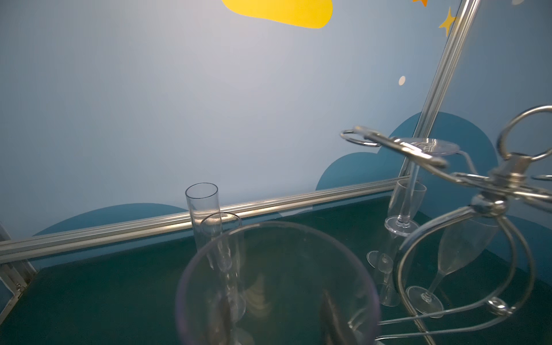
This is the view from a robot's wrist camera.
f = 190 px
Between point (431, 95) and point (85, 117), the one more in the foreground is point (85, 117).
Out of point (440, 13) and point (131, 18), the one further from the camera is point (440, 13).
The camera is separated from point (251, 16) by 38.4 centimeters.
From the lens, point (360, 190) is about 68.7 centimeters away.
Relative to the camera, point (237, 301) sits at a depth of 11.0 centimeters.
